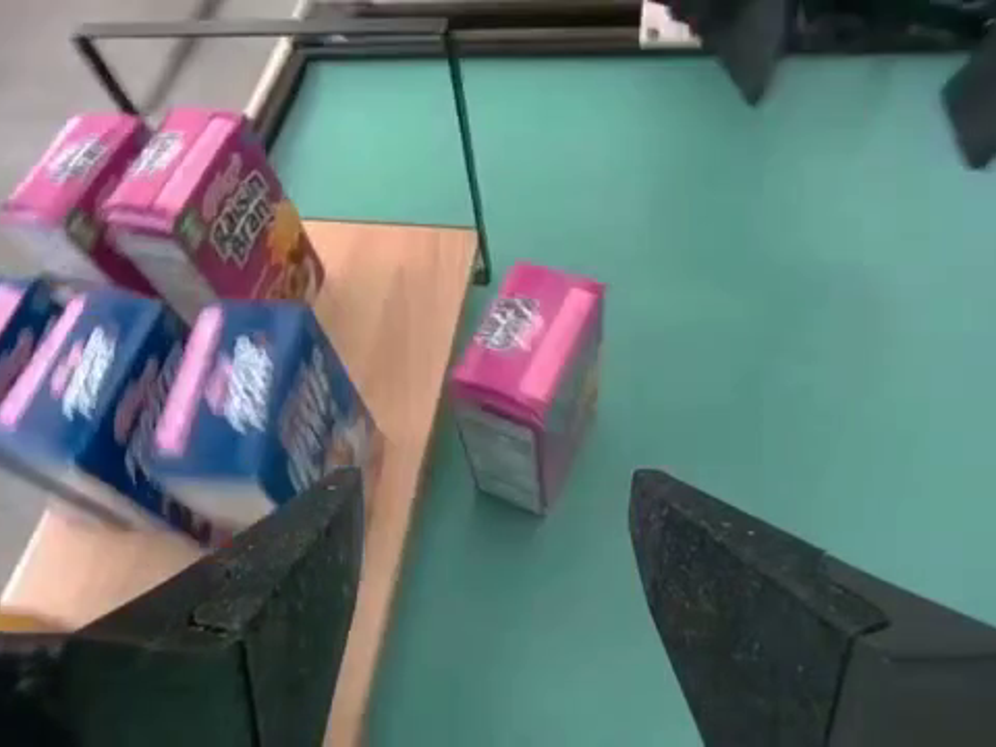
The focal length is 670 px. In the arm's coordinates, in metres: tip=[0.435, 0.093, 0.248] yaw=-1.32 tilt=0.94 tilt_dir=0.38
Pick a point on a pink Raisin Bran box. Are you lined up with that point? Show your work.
Pink Raisin Bran box: pixel (526, 372)
Where the gripper would land if lowered vertically: (551, 706)
Gap right in the picture ~ 0.004 m
Gap up in the picture ~ 0.100 m
Picture right, in the arm's axes = (cos(yaw), sin(yaw)) = (cos(-1.32), sin(-1.32)) = (0.248, -0.969)
Picture up, in the arm's axes = (-sin(yaw), cos(yaw)) = (0.969, 0.248)
Move = gap right * picture right + gap up * picture up = 0.004 * (0.248, -0.969) + 0.100 * (0.969, 0.248) = (0.098, 0.021) m
New position = tip + move = (0.435, 0.093) + (0.098, 0.021) = (0.533, 0.114) m
Length of the move = sqrt(0.098**2 + 0.021**2) = 0.100 m
Lined up (within 0.02 m)? 0.100 >= 0.02, so no
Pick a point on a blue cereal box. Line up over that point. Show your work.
Blue cereal box: pixel (268, 424)
Where the gripper would land if lowered vertically: (551, 706)
Gap right in the picture ~ -0.079 m
Gap up in the picture ~ 0.063 m
Picture right, in the arm's axes = (cos(yaw), sin(yaw)) = (cos(-1.32), sin(-1.32)) = (0.248, -0.969)
Picture up, in the arm's axes = (-sin(yaw), cos(yaw)) = (0.969, 0.248)
Move = gap right * picture right + gap up * picture up = -0.079 * (0.248, -0.969) + 0.063 * (0.969, 0.248) = (0.041, 0.092) m
New position = tip + move = (0.435, 0.093) + (0.041, 0.092) = (0.476, 0.185) m
Length of the move = sqrt(0.041**2 + 0.092**2) = 0.101 m
Already lined up (within 0.02 m)? 0.101 >= 0.02, so no
